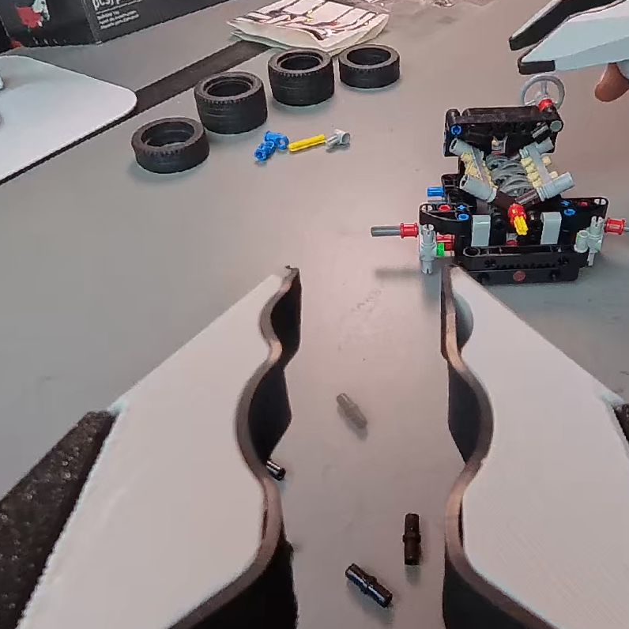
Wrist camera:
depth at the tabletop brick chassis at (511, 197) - 28.6 centimeters.
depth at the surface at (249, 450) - 8.9 centimeters.
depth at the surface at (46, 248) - 34.5 centimeters.
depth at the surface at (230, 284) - 31.0 centimeters.
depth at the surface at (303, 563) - 20.2 centimeters.
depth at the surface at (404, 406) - 24.4 centimeters.
